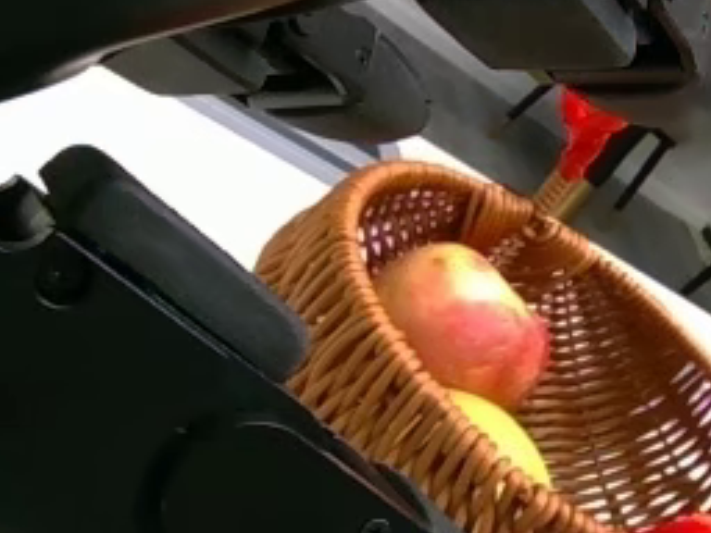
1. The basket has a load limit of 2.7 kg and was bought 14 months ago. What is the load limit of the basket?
2.7 kg
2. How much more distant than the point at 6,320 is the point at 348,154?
about 48.9 cm
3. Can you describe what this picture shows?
A woven basket holds a red and yellow fruit that looks like a mango, with a smaller yellow rounded item beside it. Black gripper parts fill the left side and top of the view. A bright white surface lies behind the basket, with a grey floor beyond.
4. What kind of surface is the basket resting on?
It appears to be resting on a bright white surface, like a tabletop.
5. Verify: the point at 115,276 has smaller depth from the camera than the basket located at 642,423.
yes
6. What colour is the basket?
Light brown
